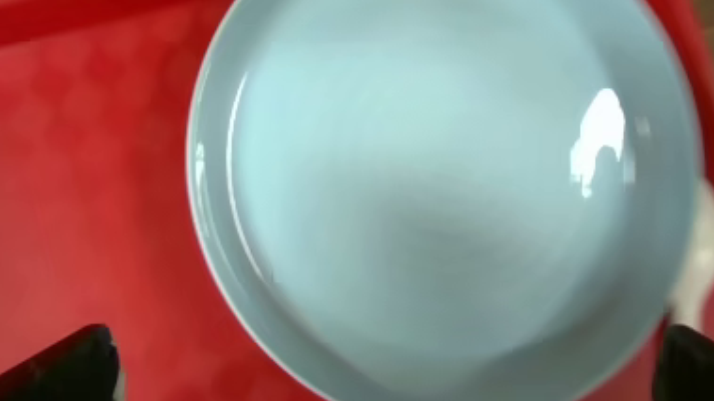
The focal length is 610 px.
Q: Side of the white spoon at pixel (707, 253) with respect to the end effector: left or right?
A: It's right for the white spoon at pixel (707, 253).
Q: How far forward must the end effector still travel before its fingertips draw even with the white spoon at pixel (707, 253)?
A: About 0.126 m along the axis.
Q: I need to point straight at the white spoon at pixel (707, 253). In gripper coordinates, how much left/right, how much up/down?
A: Go 0.125 m to the right and 0.073 m down.
